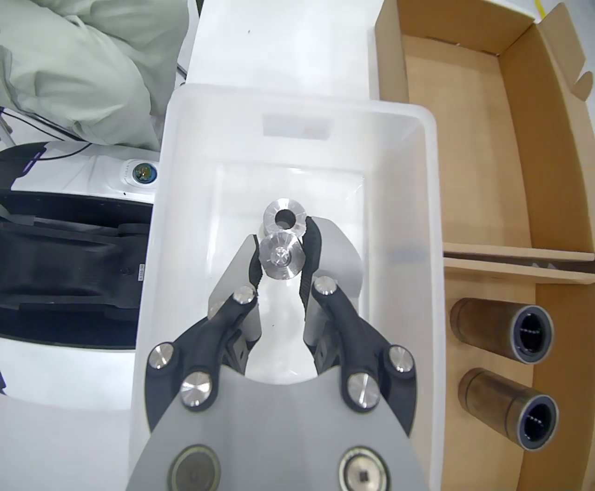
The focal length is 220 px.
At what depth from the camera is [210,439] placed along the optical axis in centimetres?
4.9

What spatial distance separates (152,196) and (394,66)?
19.34 inches

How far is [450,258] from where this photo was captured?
18.3 centimetres

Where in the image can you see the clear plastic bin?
[298, 102]

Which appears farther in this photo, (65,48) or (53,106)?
(53,106)

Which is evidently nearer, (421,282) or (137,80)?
(421,282)

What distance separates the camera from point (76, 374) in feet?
1.402

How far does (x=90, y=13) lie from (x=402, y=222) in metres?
0.632

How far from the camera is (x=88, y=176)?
46.4 cm

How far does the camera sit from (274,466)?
0.149ft

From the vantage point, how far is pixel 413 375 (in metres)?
0.065

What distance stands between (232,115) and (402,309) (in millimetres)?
209

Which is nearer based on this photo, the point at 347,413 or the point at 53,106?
the point at 347,413

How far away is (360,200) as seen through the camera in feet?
0.832

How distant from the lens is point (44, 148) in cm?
47.9

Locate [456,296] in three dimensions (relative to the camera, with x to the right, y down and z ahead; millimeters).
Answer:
(191, 67, 243)

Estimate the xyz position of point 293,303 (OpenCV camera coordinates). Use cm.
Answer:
(0.4, 7.0, 23.4)

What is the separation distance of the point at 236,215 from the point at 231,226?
1.4cm
